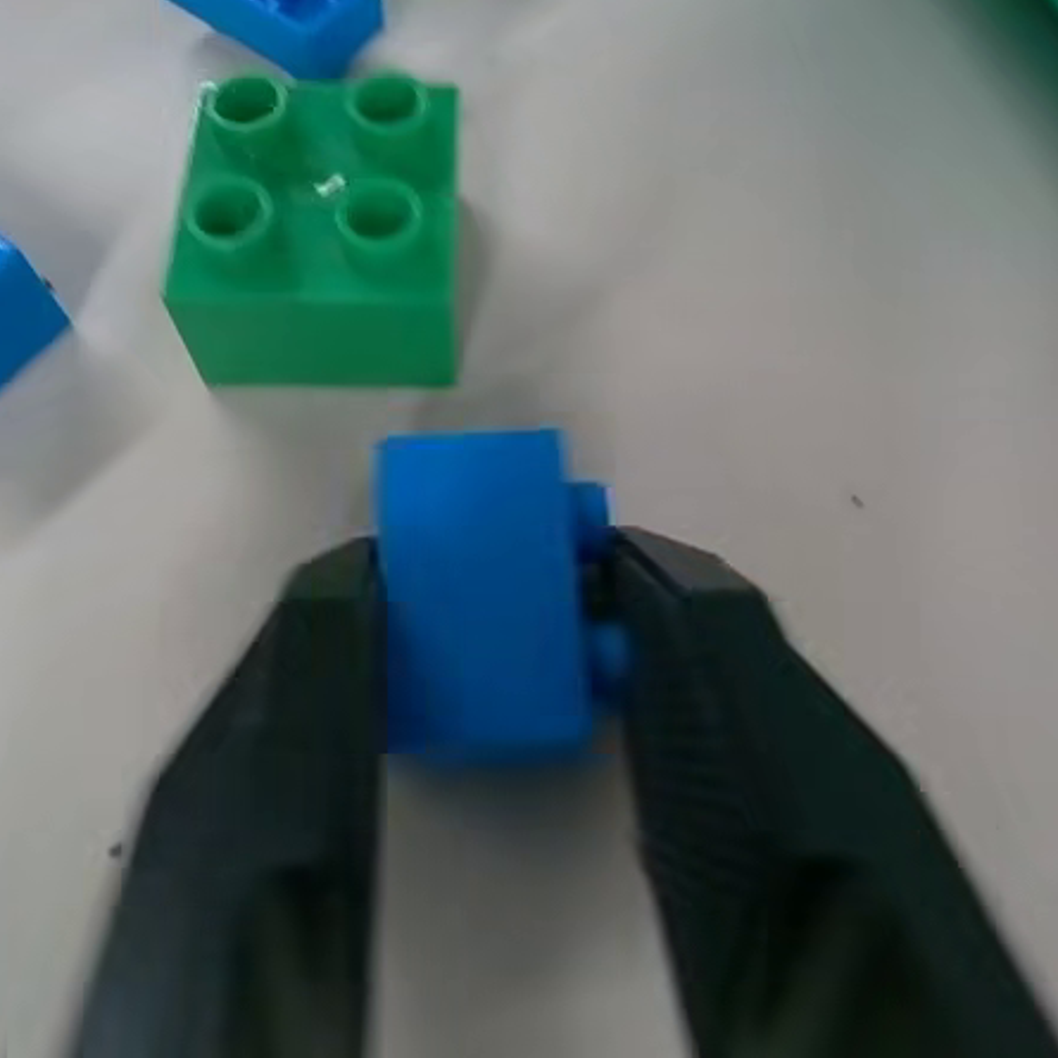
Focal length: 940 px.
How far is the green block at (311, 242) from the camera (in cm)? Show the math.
True size ≈ 3.5 cm
Edge pixels: (311, 84), (311, 383)
Apparent size = 383 - 84 = 299 px
Depth = focal length · true size / apparent size = 940 · 3.5 / 299 = 11.0 cm
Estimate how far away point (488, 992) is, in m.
0.083
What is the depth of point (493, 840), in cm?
9.3
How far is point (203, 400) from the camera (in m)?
0.119
